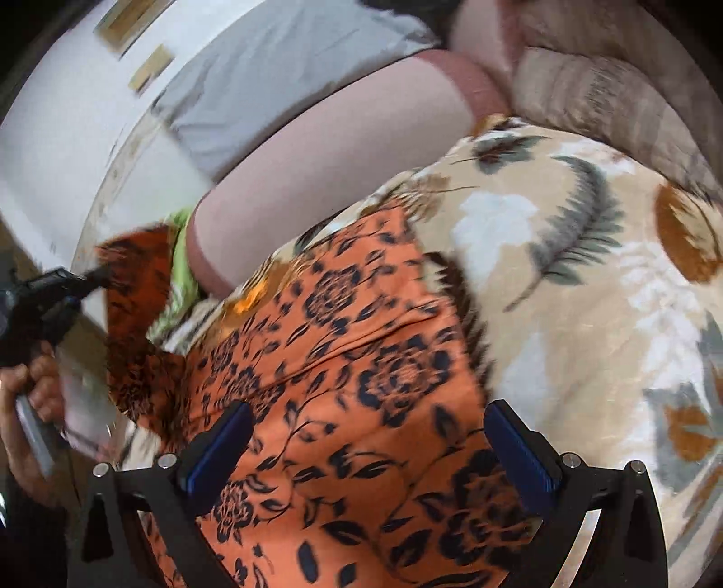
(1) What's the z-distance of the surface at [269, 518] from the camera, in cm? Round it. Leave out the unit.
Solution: 17
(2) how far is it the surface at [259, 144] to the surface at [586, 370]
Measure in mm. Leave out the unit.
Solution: 687
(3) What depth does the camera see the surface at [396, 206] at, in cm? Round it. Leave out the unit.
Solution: 32
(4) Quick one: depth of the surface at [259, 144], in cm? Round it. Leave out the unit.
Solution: 51
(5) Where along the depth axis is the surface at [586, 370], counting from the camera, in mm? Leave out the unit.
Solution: 113
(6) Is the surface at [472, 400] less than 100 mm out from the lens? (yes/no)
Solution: no
